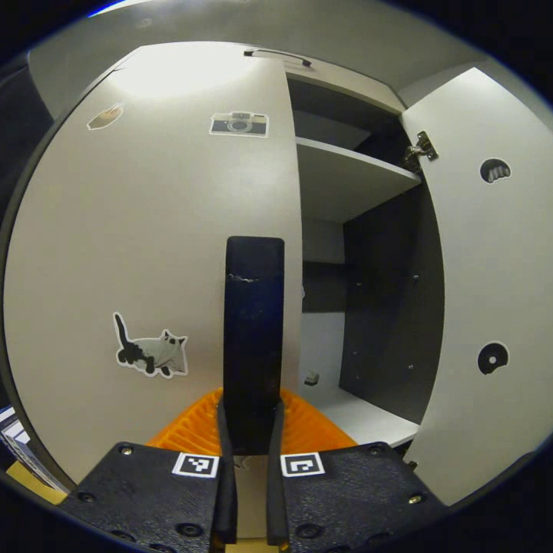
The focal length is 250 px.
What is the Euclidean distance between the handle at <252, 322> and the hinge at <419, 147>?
About 14.8 inches.
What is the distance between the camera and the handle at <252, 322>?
The camera is 5.1 inches from the handle at <252, 322>.
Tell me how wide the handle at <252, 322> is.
Close to 1.3 inches.
